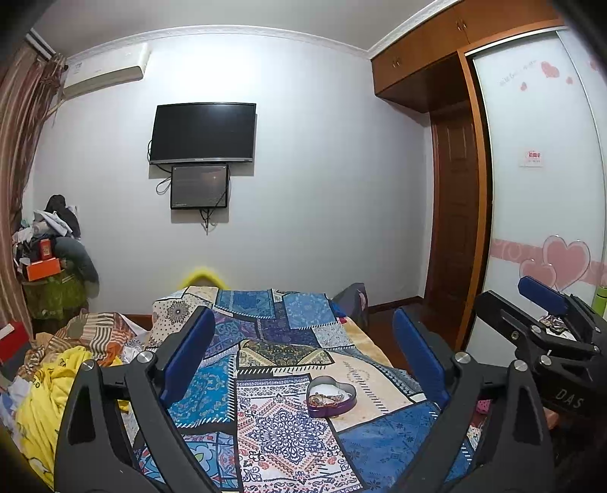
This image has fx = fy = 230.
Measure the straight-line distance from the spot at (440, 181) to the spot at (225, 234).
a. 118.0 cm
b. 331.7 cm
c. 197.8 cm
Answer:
c. 197.8 cm
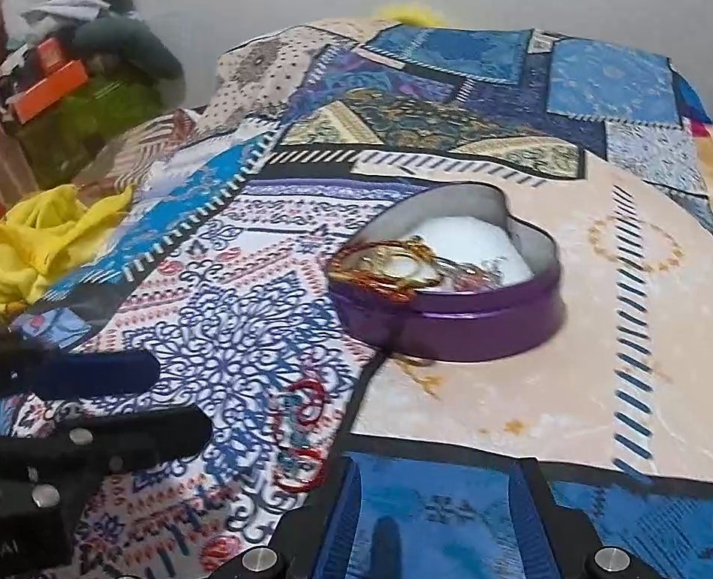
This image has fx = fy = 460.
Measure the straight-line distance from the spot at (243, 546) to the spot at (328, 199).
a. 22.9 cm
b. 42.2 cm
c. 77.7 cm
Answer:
a. 22.9 cm
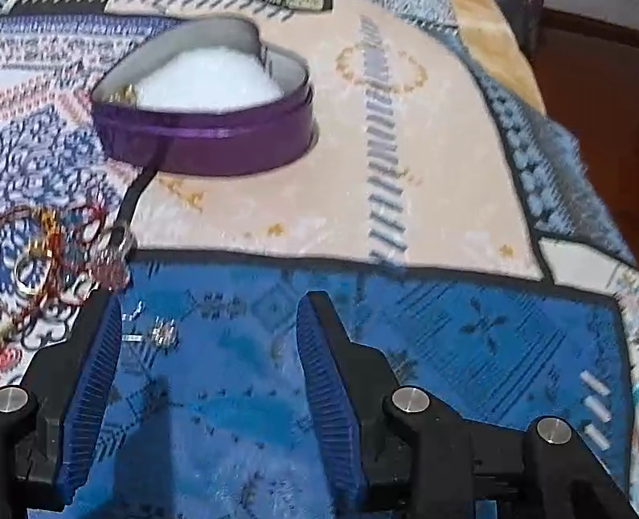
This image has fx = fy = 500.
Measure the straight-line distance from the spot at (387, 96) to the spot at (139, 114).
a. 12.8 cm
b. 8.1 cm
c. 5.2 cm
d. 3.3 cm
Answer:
a. 12.8 cm
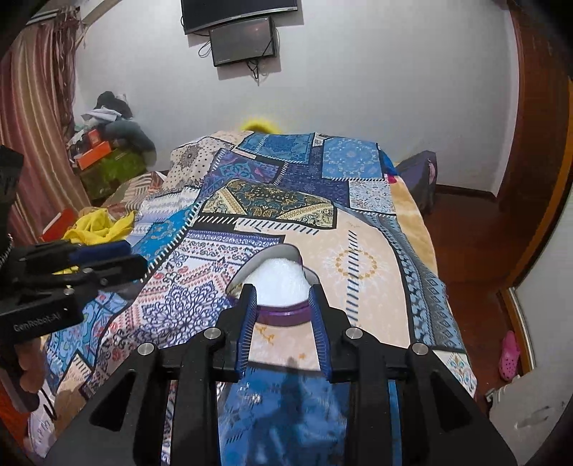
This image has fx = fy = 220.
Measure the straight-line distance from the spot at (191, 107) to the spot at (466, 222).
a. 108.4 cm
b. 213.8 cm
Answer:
b. 213.8 cm
